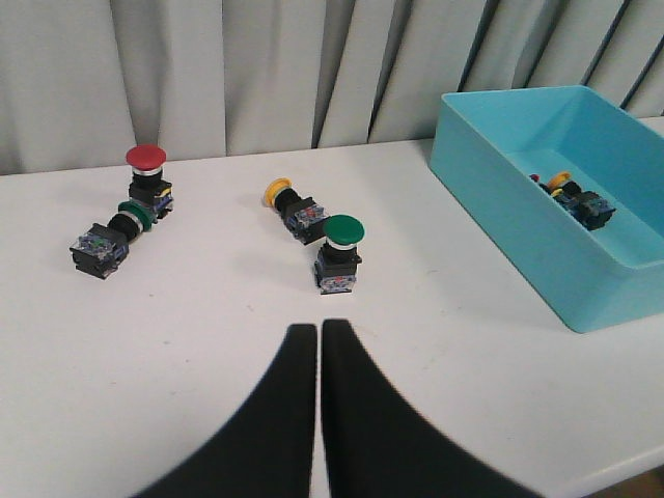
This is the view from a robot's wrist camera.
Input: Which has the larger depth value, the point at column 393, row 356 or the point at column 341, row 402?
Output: point at column 393, row 356
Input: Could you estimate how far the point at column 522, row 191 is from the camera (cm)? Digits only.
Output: 53.0
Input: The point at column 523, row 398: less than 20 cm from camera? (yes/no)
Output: no
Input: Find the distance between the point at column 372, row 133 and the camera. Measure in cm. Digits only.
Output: 71.7
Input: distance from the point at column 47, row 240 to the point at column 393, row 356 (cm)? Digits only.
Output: 35.1
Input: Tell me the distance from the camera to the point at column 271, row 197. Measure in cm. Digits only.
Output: 56.8
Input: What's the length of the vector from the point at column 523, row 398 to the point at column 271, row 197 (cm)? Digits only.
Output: 32.0
